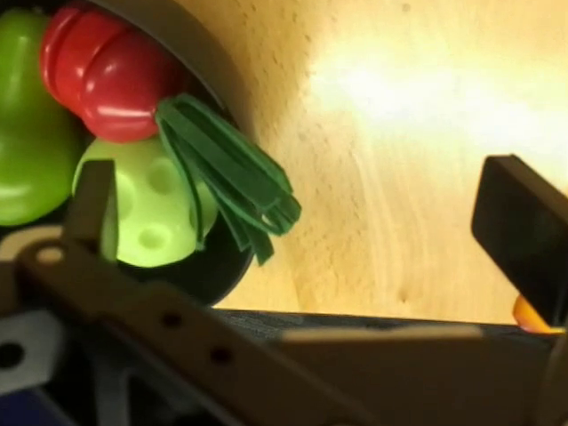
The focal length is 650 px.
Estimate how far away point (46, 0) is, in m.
0.272
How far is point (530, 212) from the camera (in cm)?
13.4
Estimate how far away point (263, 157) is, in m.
0.218
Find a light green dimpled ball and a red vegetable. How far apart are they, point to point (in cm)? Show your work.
Light green dimpled ball: pixel (151, 224), depth ≈ 25.3 cm
Red vegetable: pixel (116, 81), depth ≈ 23.2 cm
Gap in the image plane ≈ 5.4 cm
Depth gap = 25.3 − 23.2 = 2.1 cm
Total distance = √(gap in the image plane² + depth gap²) = √(5.4² + 2.1²) = 5.8 cm
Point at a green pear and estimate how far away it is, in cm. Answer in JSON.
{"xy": [9, 134], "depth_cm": 26.7}
